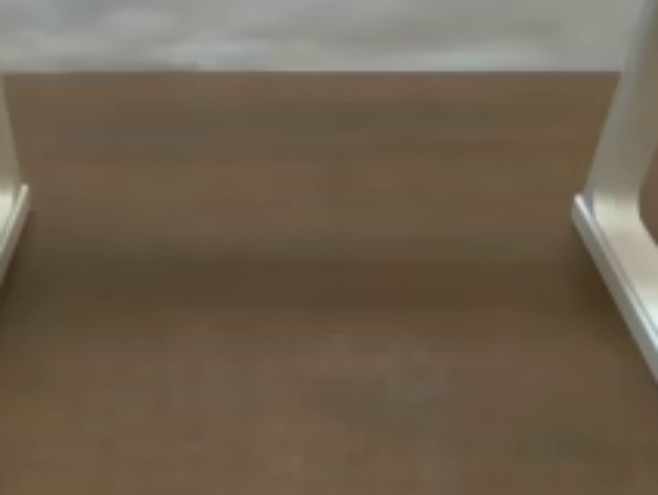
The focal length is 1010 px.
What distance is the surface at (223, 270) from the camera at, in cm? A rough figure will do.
Around 45 centimeters.
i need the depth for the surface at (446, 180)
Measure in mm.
I'd estimate 533 millimeters.
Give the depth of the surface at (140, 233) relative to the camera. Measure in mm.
It's about 473 millimeters away.
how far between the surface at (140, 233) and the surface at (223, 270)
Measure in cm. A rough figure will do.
approx 5 centimeters
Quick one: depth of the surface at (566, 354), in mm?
Roughly 415 millimeters.
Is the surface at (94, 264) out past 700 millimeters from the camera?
no
